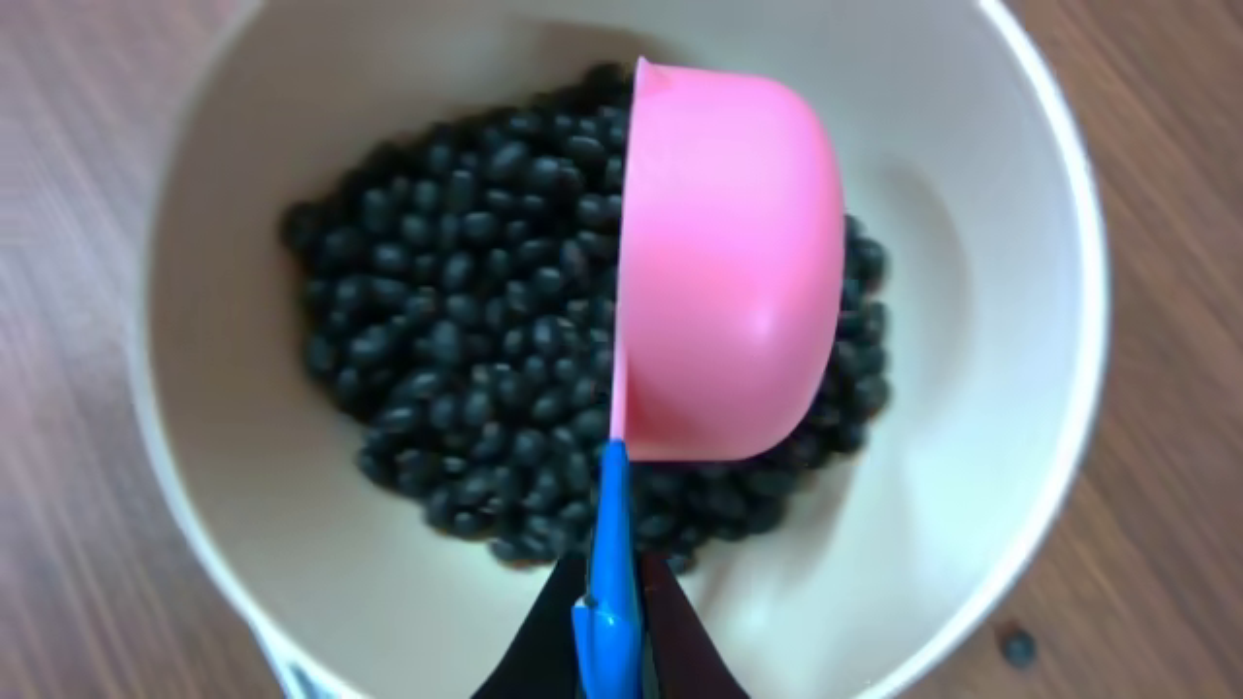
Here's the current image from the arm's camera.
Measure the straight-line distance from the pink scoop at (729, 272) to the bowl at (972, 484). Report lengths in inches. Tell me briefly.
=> The straight-line distance between the pink scoop at (729, 272) and the bowl at (972, 484) is 2.5 in.
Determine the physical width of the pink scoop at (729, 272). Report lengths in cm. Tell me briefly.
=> To grasp the pink scoop at (729, 272), the gripper must open about 3.8 cm.
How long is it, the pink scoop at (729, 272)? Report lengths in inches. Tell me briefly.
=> Lengthwise, the pink scoop at (729, 272) comes in at around 2.8 in.
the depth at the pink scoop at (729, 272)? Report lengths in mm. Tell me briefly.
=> The camera is separated from the pink scoop at (729, 272) by 101 mm.
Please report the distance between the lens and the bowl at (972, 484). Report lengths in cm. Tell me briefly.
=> The bowl at (972, 484) has a depth from the camera of 11.6 cm.
